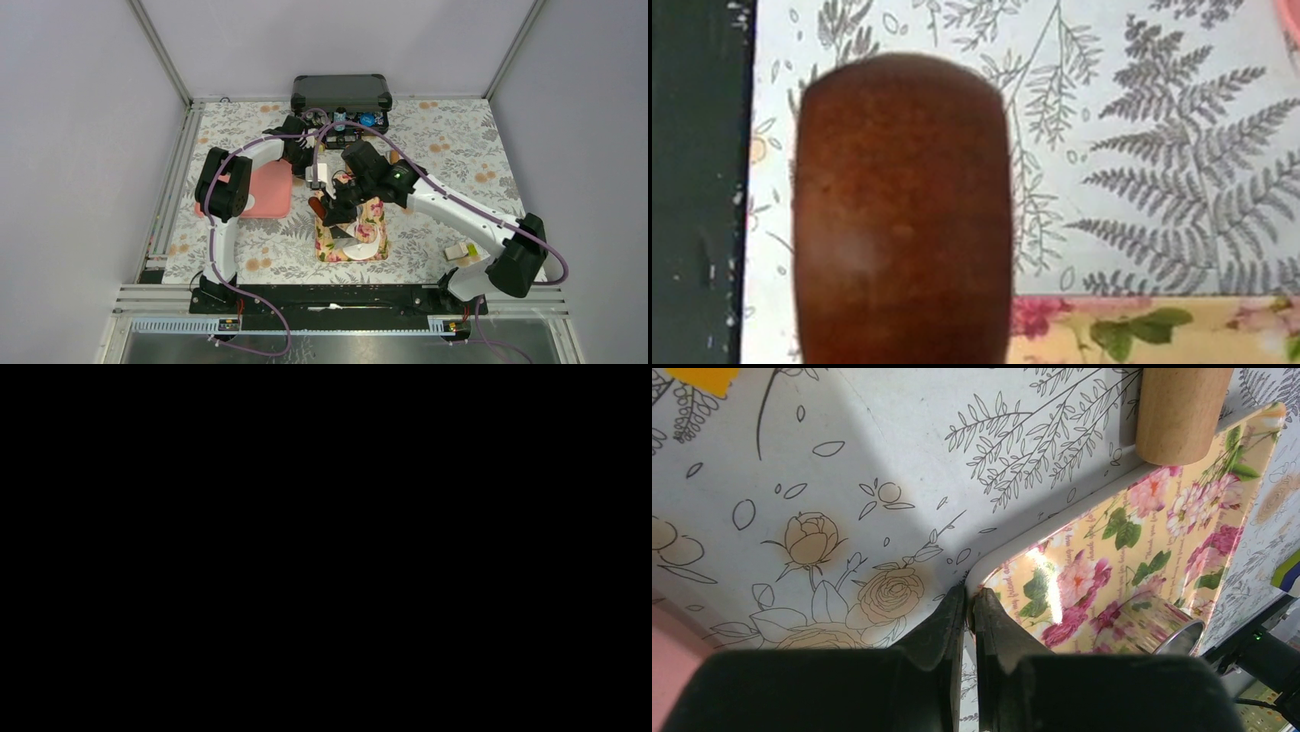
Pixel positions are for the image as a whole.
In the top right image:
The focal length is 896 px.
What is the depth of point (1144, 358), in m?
0.33
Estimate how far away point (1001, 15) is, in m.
0.35
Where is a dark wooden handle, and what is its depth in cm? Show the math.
Position in the image: (898, 255)
Endpoints: (795, 315), (1010, 315)
Size in pixels = 1010 - 795 = 215 px
Physical size ~ 1.6 cm
Distance = focal length * physical size / size in pixels = 896 * 1.6 / 215 = 6.7 cm
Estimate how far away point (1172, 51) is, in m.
0.34
